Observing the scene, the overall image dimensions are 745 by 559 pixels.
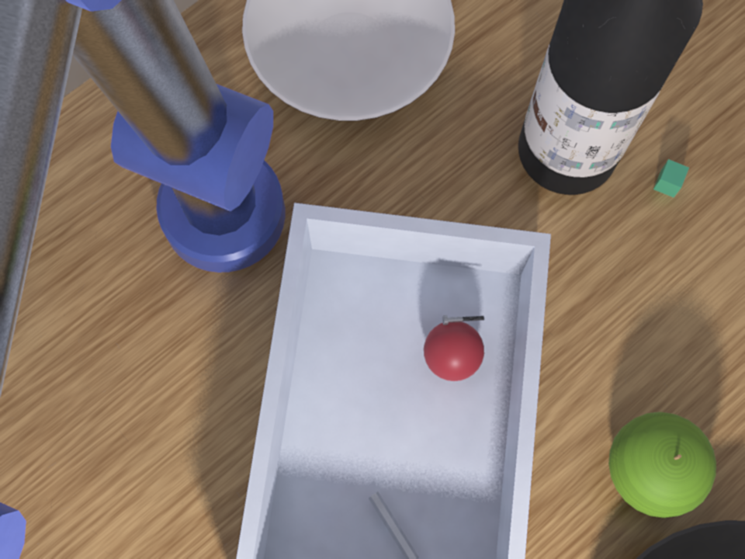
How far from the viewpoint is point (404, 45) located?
903 millimetres

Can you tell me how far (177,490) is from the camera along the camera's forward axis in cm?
79.0

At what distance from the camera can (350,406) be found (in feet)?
2.649

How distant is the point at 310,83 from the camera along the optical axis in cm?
89.1

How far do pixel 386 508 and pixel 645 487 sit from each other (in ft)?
0.639

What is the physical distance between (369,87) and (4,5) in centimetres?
52.4

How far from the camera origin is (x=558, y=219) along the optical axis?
85.9 centimetres

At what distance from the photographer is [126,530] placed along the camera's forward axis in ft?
2.562

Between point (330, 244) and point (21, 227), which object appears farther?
point (330, 244)

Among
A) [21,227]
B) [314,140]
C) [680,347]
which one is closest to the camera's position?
[21,227]

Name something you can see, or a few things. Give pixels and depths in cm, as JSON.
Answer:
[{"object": "bowl", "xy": [348, 52], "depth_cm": 90.2}, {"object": "ball", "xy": [454, 351], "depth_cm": 77.3}]

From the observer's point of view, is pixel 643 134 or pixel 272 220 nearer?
pixel 272 220

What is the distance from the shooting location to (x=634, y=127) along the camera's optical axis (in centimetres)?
76.1

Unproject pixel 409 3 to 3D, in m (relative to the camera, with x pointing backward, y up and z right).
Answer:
(-0.902, 0.248, 0.033)

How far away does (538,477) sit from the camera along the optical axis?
79.4 centimetres

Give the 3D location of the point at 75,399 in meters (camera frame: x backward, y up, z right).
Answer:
(-0.811, -0.097, -0.240)

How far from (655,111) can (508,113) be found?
0.427 ft

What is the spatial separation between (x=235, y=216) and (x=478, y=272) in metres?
0.207
